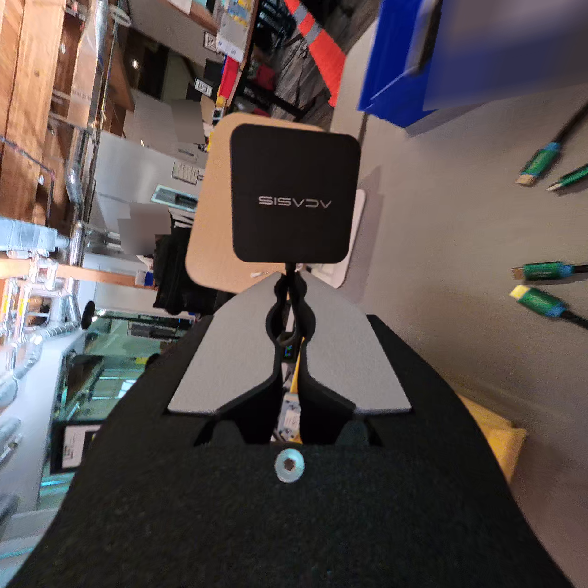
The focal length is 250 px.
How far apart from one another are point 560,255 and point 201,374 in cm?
34.6

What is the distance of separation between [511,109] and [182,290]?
167.7cm

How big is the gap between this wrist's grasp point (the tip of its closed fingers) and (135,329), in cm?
200.1

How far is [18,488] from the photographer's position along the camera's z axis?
410.4 centimetres

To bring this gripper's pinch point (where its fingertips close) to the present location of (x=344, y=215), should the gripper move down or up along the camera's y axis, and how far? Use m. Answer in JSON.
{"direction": "up", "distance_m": 0.029}

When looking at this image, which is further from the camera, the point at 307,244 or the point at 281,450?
the point at 307,244

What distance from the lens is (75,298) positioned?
4.511 metres

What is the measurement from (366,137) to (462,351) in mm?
500

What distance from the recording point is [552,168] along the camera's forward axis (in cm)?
26.3

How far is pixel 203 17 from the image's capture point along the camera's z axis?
422.8 cm

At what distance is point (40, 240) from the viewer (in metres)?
3.263

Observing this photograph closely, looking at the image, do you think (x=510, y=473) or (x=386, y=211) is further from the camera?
(x=386, y=211)

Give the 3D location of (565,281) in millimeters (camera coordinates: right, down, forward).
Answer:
(263, -12, 239)

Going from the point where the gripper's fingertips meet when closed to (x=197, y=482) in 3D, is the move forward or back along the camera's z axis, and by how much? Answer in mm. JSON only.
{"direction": "back", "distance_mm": 96}

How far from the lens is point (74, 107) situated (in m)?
4.002

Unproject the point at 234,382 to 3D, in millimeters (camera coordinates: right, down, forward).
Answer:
(-17, 25, 69)

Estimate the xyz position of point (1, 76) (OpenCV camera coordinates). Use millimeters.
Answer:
(-3923, -2918, 3304)

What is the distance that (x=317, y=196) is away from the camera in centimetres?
11.6

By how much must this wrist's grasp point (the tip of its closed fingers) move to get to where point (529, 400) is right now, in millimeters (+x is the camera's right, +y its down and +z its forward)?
(237, 116, 104)

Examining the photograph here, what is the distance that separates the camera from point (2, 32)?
10.427 ft

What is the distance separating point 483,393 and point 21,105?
6.043 metres

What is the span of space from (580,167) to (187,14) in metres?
6.456

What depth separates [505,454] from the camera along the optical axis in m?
0.218

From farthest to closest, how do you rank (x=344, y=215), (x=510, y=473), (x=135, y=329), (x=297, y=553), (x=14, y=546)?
(x=14, y=546) > (x=135, y=329) > (x=510, y=473) > (x=344, y=215) > (x=297, y=553)

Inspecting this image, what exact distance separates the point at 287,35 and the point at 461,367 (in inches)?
215.94

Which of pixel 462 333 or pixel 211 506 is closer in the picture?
pixel 211 506

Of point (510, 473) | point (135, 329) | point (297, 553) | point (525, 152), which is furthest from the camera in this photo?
point (135, 329)
